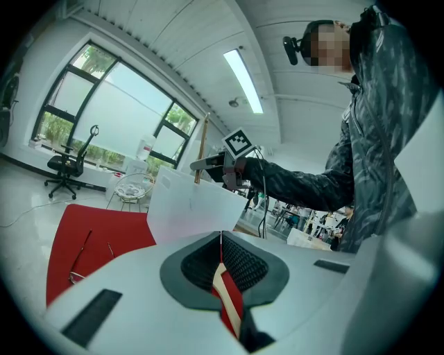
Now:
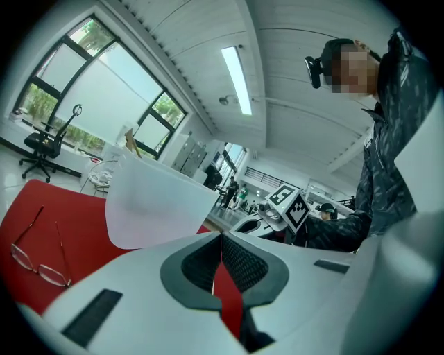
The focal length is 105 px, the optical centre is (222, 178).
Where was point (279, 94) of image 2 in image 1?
[287, 89]
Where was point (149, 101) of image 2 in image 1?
[161, 113]
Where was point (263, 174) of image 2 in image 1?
hidden
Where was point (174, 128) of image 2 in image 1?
[189, 136]
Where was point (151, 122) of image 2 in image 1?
[166, 132]
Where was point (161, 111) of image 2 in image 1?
[173, 121]
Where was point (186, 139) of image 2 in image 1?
[202, 145]
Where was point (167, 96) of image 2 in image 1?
[177, 105]
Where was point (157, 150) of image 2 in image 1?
[175, 159]
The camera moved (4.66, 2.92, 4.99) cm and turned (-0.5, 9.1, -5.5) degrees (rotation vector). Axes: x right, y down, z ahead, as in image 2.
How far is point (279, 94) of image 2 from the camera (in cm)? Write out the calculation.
In image 1: (287, 89)
Lens distortion: too large to triangulate
Depth by eye ≈ 148.6 cm
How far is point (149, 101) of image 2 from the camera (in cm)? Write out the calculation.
In image 1: (161, 113)
Lens distortion: too large to triangulate
Depth by eye ≈ 194.6 cm
